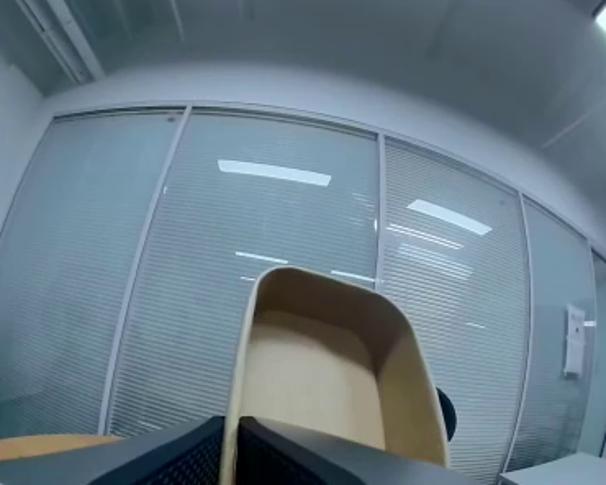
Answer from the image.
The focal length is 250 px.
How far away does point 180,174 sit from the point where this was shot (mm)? It's 1129 mm away.
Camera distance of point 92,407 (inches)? It's roughly 25.9 in from the lens.
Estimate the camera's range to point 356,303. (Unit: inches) 6.6 in from the camera.
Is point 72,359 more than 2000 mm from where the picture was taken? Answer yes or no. No.
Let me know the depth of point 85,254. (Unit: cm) That's 90.6 cm.
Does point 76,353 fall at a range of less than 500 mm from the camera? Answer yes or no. No.
